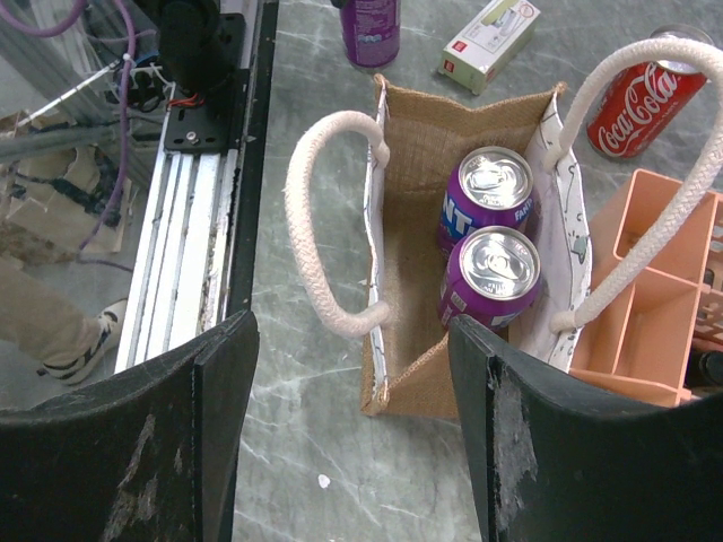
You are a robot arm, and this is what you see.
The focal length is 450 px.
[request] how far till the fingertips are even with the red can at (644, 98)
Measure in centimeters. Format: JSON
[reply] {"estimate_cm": 27}
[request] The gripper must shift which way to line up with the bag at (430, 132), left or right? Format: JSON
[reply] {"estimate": "right"}
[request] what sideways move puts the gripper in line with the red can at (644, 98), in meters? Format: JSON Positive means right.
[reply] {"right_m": 0.24}
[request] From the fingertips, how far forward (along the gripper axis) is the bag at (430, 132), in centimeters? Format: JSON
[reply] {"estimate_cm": 21}
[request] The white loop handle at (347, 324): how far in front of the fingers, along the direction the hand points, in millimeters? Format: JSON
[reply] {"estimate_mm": 23}
